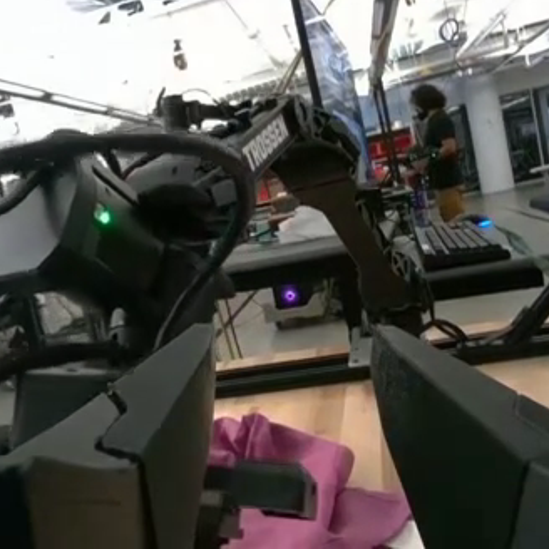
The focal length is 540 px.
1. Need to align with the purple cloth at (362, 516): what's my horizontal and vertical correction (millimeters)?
right 81, down 286
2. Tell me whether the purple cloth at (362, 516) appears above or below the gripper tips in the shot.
below
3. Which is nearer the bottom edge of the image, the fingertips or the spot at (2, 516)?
the spot at (2, 516)
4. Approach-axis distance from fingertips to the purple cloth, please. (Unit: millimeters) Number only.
233
